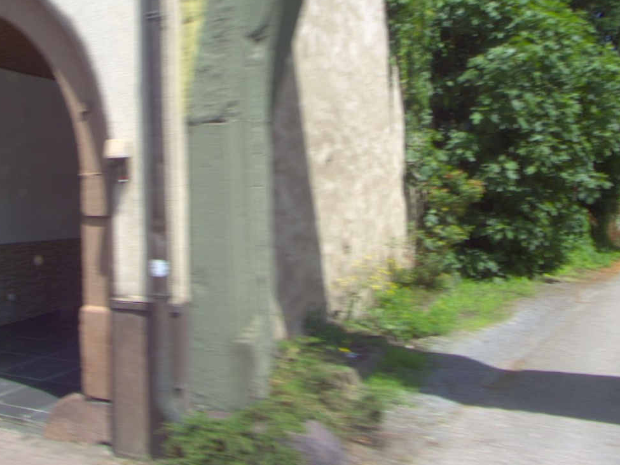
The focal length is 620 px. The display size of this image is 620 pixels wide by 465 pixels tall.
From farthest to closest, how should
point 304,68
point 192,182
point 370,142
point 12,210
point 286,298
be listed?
point 12,210 → point 370,142 → point 304,68 → point 286,298 → point 192,182

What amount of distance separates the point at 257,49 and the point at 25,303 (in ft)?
19.6

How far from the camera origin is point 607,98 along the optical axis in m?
9.78

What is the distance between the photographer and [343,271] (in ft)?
20.1

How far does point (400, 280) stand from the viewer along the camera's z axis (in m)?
8.06

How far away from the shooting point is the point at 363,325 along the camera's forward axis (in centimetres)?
614

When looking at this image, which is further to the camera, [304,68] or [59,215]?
[59,215]

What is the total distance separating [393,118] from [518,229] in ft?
10.1

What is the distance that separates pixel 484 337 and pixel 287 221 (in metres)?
2.63

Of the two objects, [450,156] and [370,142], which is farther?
[450,156]

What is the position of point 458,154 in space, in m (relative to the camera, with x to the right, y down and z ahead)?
(2.14, -1.09, 9.45)

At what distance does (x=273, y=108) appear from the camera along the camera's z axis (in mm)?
3747

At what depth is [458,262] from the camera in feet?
32.2

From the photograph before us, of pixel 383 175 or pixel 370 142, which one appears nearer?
pixel 370 142

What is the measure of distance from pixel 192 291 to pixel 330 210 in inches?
96.8

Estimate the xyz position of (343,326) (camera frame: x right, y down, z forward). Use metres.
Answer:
(0.30, 0.84, 5.94)

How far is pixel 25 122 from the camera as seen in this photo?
789 cm

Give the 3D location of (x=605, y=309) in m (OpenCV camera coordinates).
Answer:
(3.58, 0.90, 8.22)

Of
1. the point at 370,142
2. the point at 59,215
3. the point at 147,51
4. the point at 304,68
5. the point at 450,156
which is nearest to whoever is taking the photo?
the point at 147,51

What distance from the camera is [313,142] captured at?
5297 millimetres

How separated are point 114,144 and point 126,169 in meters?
0.15

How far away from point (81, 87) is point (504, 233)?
7.92 metres

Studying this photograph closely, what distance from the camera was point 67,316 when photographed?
26.6 feet
